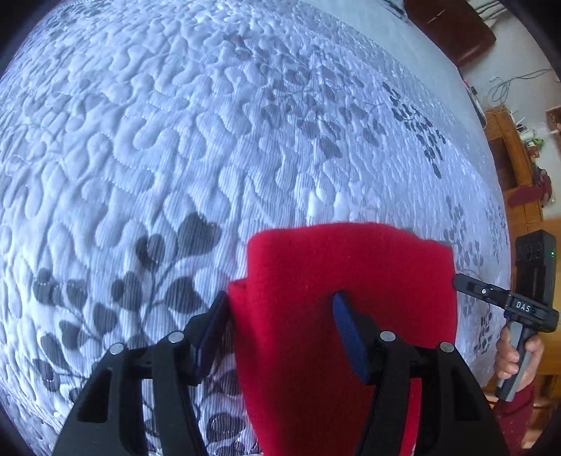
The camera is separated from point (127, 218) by 10.0 centimetres.
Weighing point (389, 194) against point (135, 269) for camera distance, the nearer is point (135, 269).
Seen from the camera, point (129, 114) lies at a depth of 10.4 centimetres.
